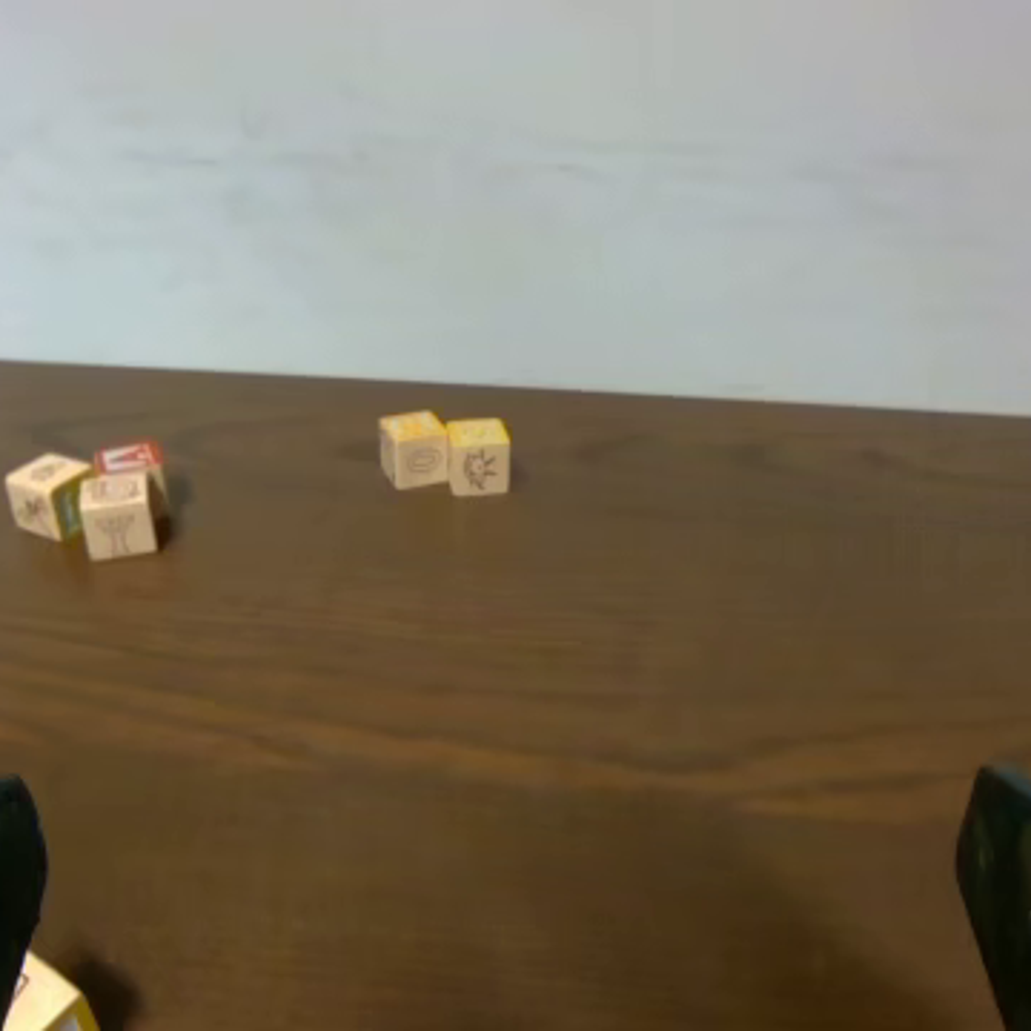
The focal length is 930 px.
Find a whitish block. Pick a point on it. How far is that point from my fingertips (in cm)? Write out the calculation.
Where the fingertips would meet: pixel (479, 853), depth ≈ 9.5 cm
Whitish block: pixel (416, 445), depth ≈ 47.2 cm
Forward = object depth - fingertip depth = 47.2 - 9.5 = 37.7 cm
Right of the fingertips ≈ -3.3 cm
Down from the fingertips ≈ -6.8 cm
Total distance = sqrt(forward^2 + right^2 + down^2) = sqrt(37.7^2 + (-3.3)^2 + (-6.8)^2) = 38.5 cm
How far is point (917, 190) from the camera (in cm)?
51.2
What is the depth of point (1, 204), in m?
0.582
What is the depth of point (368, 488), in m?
0.495
